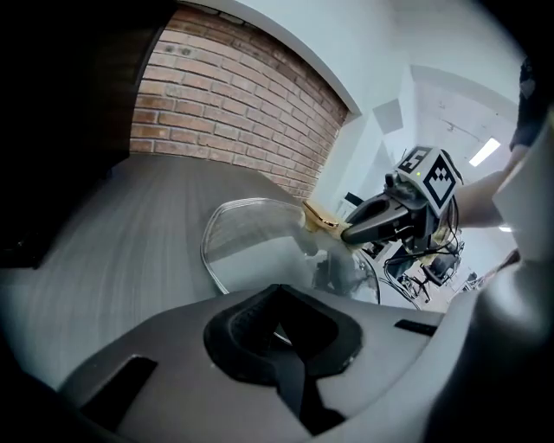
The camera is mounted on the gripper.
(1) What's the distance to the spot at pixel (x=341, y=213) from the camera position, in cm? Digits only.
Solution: 104.8
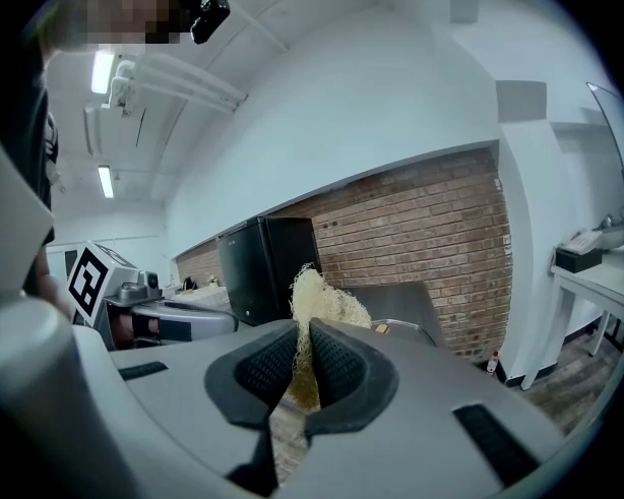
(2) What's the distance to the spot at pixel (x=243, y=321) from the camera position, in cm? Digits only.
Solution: 73.2
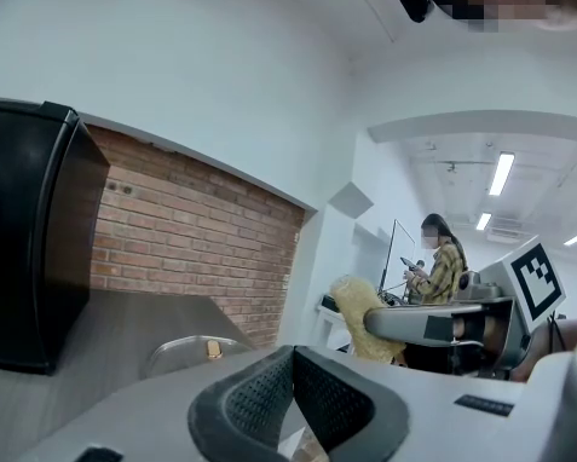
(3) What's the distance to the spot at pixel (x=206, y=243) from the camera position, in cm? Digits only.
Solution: 91.1
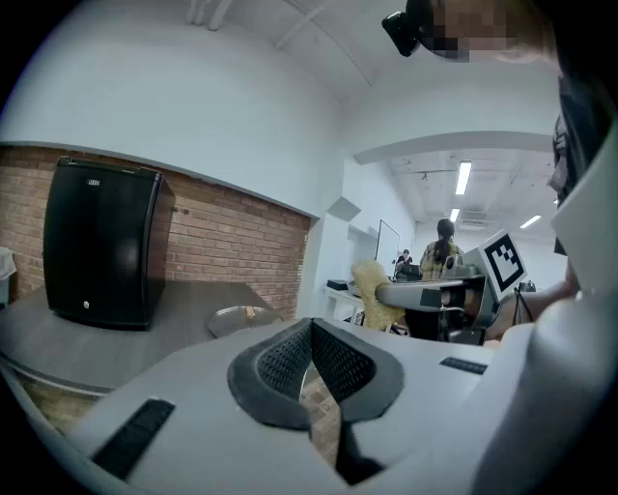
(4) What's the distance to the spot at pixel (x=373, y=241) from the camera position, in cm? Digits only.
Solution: 239.3
